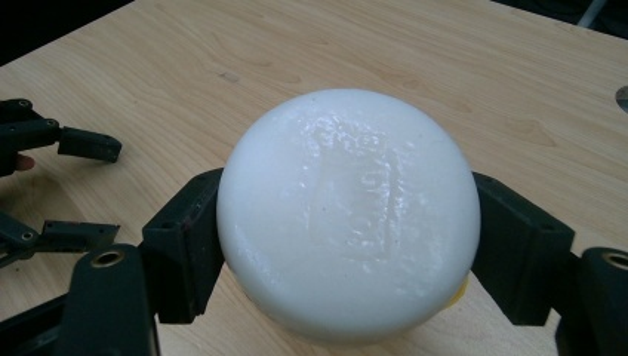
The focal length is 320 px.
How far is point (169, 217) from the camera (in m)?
0.071
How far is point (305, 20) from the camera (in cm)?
36.8
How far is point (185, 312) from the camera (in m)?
0.070
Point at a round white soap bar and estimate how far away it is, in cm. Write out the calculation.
Location: (350, 206)
Edges: (218, 216), (479, 216)
Size in the image = 479 − 218 = 261 px
Actual size ≈ 6.2 cm
Distance from the camera = focal length × actual size / size in the image = 320 × 6.2 / 261 = 7.6 cm
